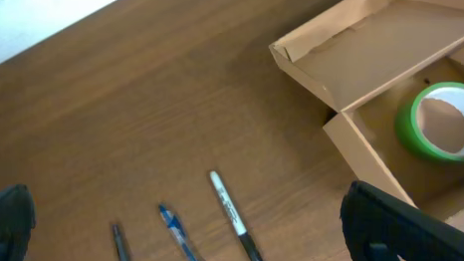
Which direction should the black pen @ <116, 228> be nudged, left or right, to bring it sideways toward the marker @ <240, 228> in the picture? right
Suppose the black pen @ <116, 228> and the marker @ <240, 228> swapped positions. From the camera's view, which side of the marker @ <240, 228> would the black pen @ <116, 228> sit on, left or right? right
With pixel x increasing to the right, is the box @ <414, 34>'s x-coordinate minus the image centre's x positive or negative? positive
